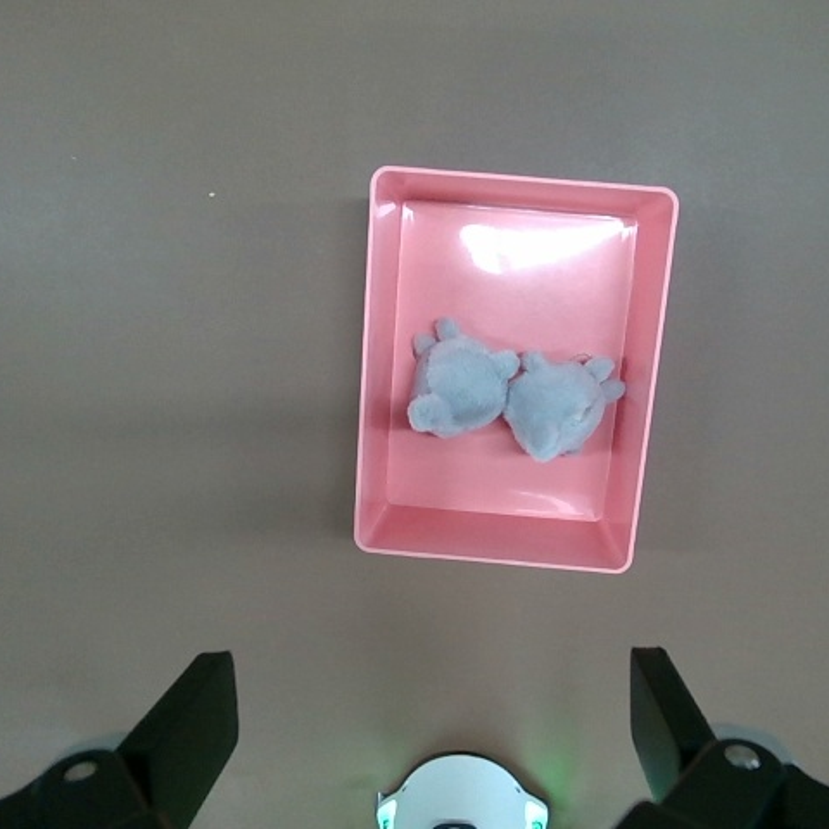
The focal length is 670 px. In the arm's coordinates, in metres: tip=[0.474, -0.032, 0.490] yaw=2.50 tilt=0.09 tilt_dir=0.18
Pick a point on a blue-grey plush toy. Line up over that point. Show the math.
Blue-grey plush toy: pixel (460, 392)
Going straight down, the gripper lands at: (490, 395)
Gap right in the picture ≈ -0.025 m
Gap up in the picture ≈ 0.004 m
Picture right, in the arm's axes = (cos(yaw), sin(yaw)) = (cos(2.50), sin(2.50)) = (-0.801, 0.598)
Picture up, in the arm's axes = (-sin(yaw), cos(yaw)) = (-0.598, -0.801)
Move = gap right × picture right + gap up × picture up = -0.025 × (-0.801, 0.598) + 0.004 × (-0.598, -0.801) = (0.018, -0.018) m
Target = tip + move = (0.474, -0.032) + (0.018, -0.018) = (0.492, -0.050) m
Distance to move = √(0.018² + (-0.018)²) = 0.025 m
Lined up before the move (within 0.02 m)? 0.025 ≥ 0.02, so no
